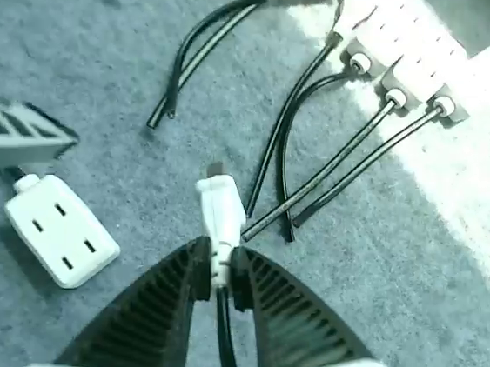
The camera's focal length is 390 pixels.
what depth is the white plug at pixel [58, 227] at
That's 180 mm.
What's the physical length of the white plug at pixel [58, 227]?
around 58 mm
